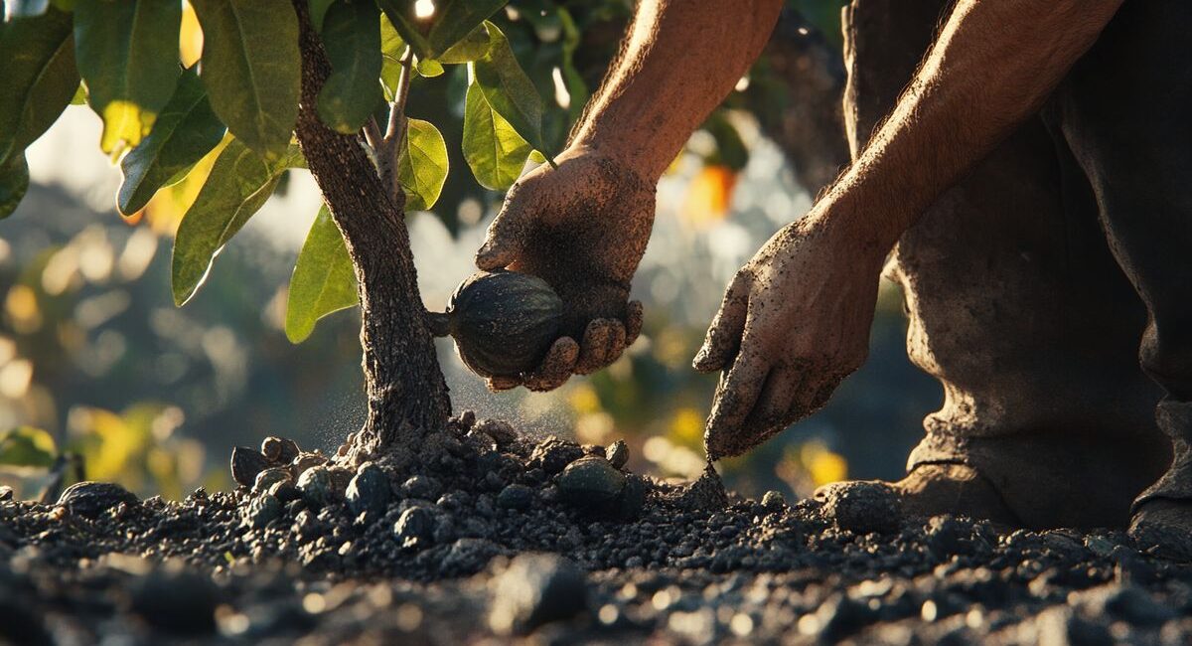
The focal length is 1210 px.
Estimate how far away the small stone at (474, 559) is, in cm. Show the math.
Opposite edges: (445, 555), (500, 555)
True size ≈ 8.1 cm
Apparent size = 500 - 445 = 55 px
Depth = focal length × true size / apparent size = 1210 × 8.1 / 55 = 178.2 cm
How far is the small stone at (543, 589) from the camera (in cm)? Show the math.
Opposite edges: (491, 593), (587, 593)
True size ≈ 9.8 cm
Apparent size = 587 - 491 = 96 px
Depth = focal length × true size / apparent size = 1210 × 9.8 / 96 = 123.5 cm
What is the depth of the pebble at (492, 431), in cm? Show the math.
Opposite edges: (479, 420), (514, 442)
True size ≈ 8.8 cm
Apparent size = √((514 - 479)² + (442 - 420)²) = 41 px
Depth = focal length × true size / apparent size = 1210 × 8.8 / 41 = 259.7 cm
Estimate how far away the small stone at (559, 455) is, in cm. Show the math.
Opposite edges: (528, 471), (571, 441)
True size ≈ 10.3 cm
Apparent size = √((571 - 528)² + (471 - 441)²) = 52 px
Depth = focal length × true size / apparent size = 1210 × 10.3 / 52 = 239.7 cm
